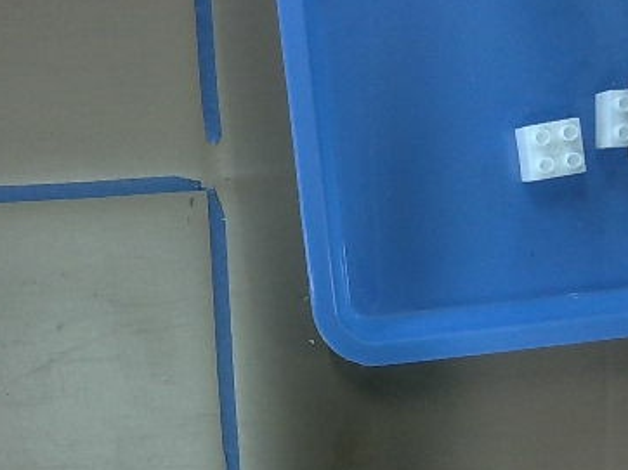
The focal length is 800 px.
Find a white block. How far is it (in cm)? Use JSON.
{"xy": [549, 146], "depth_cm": 46.6}
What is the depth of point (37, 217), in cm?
49.5
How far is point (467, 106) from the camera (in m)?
0.485
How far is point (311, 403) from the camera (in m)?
0.506
